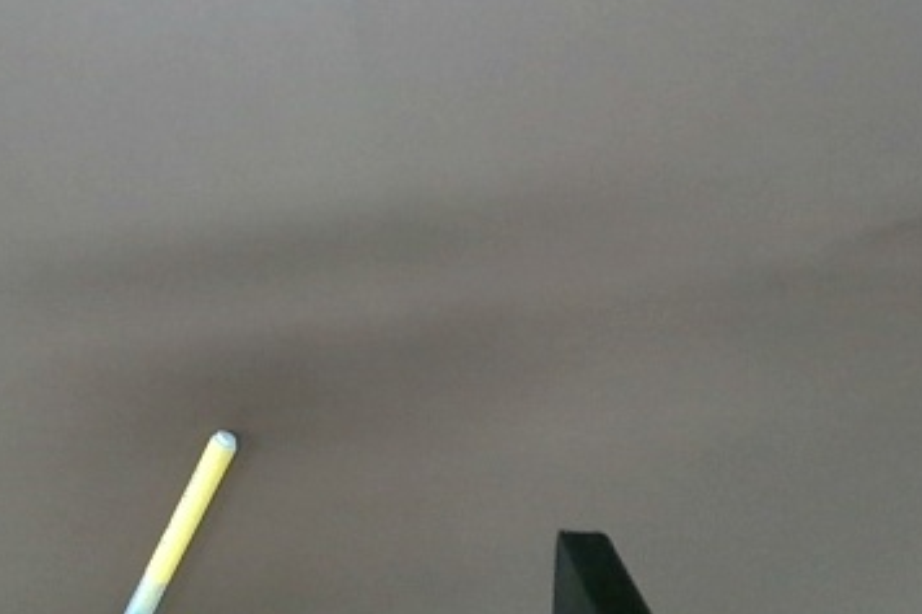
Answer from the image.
Teleop check — nudging the hand 9.5 in forward, would it still be short of the yellow pen @ x=185, y=532?
1: No
2: Yes
-> 2
Does the end effector have to travel left to line up with the yellow pen @ x=185, y=532?
1: No
2: Yes
-> 2
